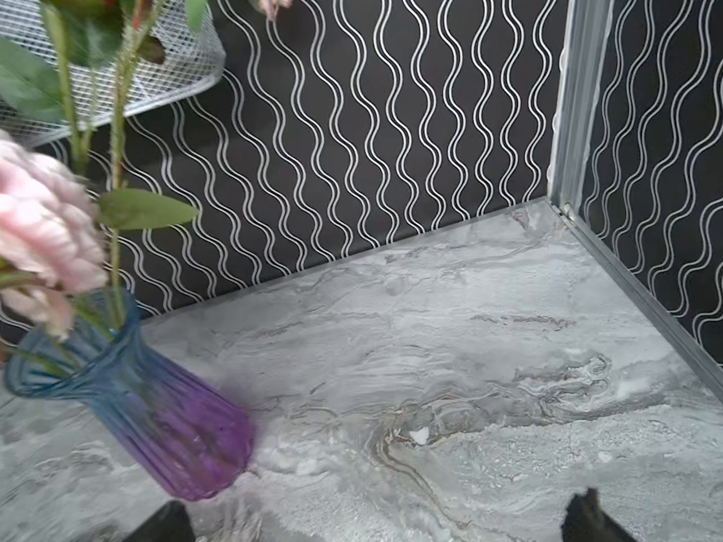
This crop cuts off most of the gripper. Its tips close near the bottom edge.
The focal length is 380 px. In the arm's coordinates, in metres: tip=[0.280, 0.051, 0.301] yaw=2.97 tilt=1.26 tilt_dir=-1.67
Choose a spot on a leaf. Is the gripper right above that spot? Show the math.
Leaf: pixel (18, 75)
Going straight down, the gripper lands: below the image
Error right in the image ≈ -0.171 m
Error up in the image ≈ 0.177 m
Image right, in the arm's axes = (cos(yaw), sin(yaw)) = (cos(2.97), sin(2.97)) = (-0.985, 0.171)
Image up, in the arm's axes = (-sin(yaw), cos(yaw)) = (-0.171, -0.985)
Move = error right · image right + error up · image up = -0.171 · (-0.985, 0.171) + 0.177 · (-0.171, -0.985) = (0.138, -0.204) m
New position = tip + move = (0.280, 0.051) + (0.138, -0.204) = (0.418, -0.153) m
Distance to move = √(0.138² + (-0.204)²) = 0.246 m
Lined up (within 0.02 m)? 0.246 ≥ 0.02, so no
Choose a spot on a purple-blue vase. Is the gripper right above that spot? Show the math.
Purple-blue vase: pixel (180, 429)
Going straight down, the gripper lands: below the image
Error right in the image ≈ -0.245 m
Error up in the image ≈ 0.151 m
Image right, in the arm's axes = (cos(yaw), sin(yaw)) = (cos(2.97), sin(2.97)) = (-0.985, 0.171)
Image up, in the arm's axes = (-sin(yaw), cos(yaw)) = (-0.171, -0.985)
Move = error right · image right + error up · image up = -0.245 · (-0.985, 0.171) + 0.151 · (-0.171, -0.985) = (0.216, -0.191) m
New position = tip + move = (0.280, 0.051) + (0.216, -0.191) = (0.496, -0.140) m
Distance to move = √(0.216² + (-0.191)²) = 0.288 m
Lined up (within 0.02 m)? 0.288 ≥ 0.02, so no
